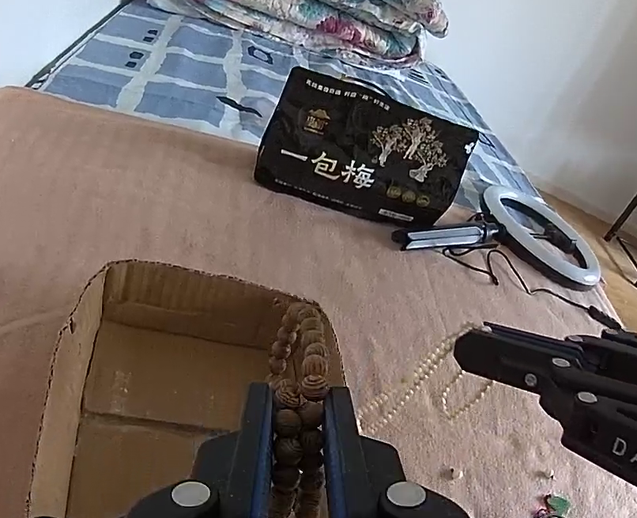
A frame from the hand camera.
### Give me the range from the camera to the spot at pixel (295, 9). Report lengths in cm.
105.0

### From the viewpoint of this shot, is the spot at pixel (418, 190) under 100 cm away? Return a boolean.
True

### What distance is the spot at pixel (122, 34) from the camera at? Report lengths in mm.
826

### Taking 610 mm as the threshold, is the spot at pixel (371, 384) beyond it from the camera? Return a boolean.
False

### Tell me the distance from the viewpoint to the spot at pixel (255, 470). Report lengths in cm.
8.4

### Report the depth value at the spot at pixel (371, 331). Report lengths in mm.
449

